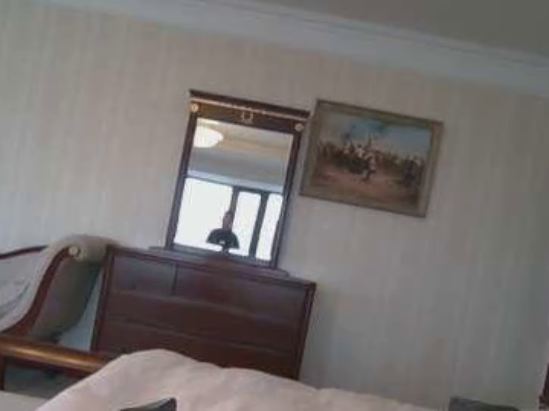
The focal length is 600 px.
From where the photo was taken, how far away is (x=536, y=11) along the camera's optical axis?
10.472ft

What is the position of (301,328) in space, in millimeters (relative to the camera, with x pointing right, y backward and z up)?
(142, -3152, -654)

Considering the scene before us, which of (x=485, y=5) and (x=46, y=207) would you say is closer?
(x=485, y=5)

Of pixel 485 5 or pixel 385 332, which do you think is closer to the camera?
pixel 485 5

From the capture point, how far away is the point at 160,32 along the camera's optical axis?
3775 mm

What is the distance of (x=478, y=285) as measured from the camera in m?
3.654

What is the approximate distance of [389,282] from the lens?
143.85 inches

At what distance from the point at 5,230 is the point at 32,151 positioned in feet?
1.668

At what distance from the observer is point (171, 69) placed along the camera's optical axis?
3.757m

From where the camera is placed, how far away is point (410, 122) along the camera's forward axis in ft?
12.260

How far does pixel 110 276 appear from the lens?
125.80 inches

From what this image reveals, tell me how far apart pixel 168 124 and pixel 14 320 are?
1471 mm

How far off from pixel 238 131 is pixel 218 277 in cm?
97.3

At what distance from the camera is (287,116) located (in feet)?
12.069

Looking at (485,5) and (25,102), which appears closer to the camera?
(485,5)

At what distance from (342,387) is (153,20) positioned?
251.1 centimetres

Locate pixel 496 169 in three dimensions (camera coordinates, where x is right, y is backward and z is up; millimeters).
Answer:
(1363, -3720, 215)

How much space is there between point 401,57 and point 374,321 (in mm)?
1628

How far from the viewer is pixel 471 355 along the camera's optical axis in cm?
361.0

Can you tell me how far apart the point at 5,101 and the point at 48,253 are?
125.4cm

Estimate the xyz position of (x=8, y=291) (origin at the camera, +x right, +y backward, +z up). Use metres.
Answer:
(-1.369, -3.071, -0.445)
